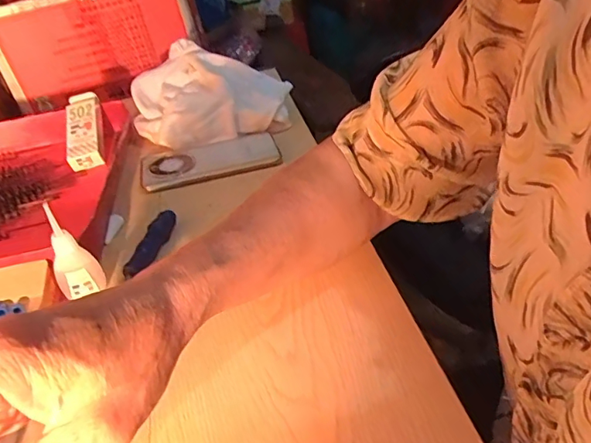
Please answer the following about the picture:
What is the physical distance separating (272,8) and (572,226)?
2.097m

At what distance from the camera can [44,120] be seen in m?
0.685

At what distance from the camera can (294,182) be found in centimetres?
33.5

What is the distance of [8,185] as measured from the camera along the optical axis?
590 millimetres

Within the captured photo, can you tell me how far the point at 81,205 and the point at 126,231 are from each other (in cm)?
11.0

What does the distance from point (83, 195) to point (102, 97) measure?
1.161 feet

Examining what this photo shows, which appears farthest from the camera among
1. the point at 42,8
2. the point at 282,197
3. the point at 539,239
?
the point at 42,8

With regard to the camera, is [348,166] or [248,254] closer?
[248,254]

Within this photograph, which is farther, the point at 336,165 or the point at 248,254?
the point at 336,165

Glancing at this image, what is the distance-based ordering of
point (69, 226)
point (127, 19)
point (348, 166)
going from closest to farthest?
1. point (348, 166)
2. point (69, 226)
3. point (127, 19)

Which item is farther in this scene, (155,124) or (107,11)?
(107,11)

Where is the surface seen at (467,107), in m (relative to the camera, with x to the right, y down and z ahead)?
(0.106, -0.070, 0.306)

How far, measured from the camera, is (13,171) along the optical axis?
2.038ft

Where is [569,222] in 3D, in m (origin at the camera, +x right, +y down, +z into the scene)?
(0.132, 0.000, 0.238)

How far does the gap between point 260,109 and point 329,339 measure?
36.2cm

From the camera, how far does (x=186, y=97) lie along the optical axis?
0.636 m

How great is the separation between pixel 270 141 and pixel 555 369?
0.478 meters

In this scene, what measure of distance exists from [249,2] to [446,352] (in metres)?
1.489

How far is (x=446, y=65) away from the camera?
0.309 metres

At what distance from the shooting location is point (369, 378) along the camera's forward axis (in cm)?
33.2

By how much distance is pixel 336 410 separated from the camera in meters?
0.315

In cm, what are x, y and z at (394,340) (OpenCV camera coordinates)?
(7.1, 8.5, 35.4)

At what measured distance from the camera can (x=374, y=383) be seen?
328 millimetres
